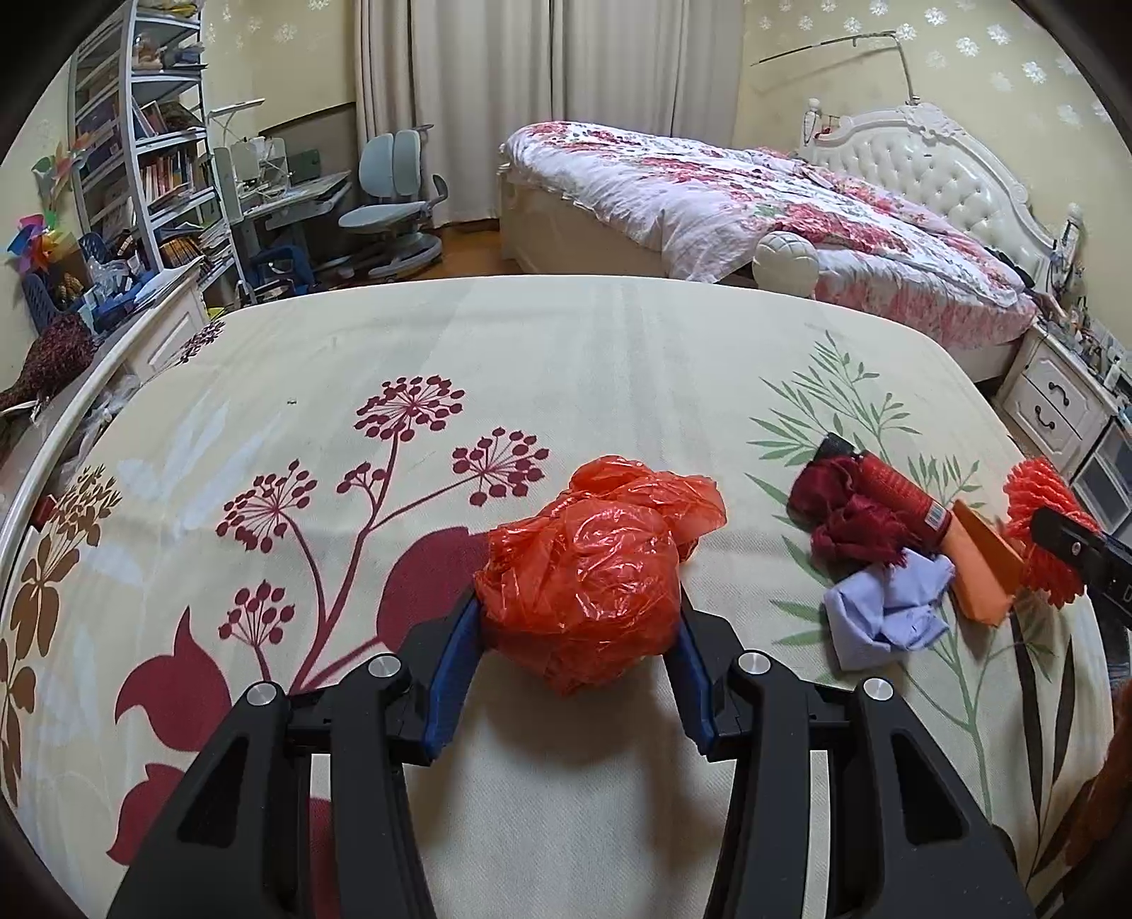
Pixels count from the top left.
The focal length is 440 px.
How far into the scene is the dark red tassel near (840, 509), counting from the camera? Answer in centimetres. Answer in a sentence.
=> The dark red tassel near (840, 509) sits 14.1 cm from the camera.
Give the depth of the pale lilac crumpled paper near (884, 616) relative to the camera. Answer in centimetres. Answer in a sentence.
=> The camera sees the pale lilac crumpled paper near (884, 616) at a depth of 11.1 cm.
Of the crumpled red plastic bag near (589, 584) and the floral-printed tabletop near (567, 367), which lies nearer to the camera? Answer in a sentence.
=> The nearer to the camera, of the crumpled red plastic bag near (589, 584) and the floral-printed tabletop near (567, 367), is the crumpled red plastic bag.
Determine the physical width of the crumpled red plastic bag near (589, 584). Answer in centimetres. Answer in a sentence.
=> From the image, the width of the crumpled red plastic bag near (589, 584) is estimated at 4.6 cm.
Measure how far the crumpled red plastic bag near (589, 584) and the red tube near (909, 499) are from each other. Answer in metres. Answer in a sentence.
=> From the crumpled red plastic bag near (589, 584) to the red tube near (909, 499) it is 0.144 m.
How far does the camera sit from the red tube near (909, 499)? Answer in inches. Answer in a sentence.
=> The camera is separated from the red tube near (909, 499) by 5.4 in.
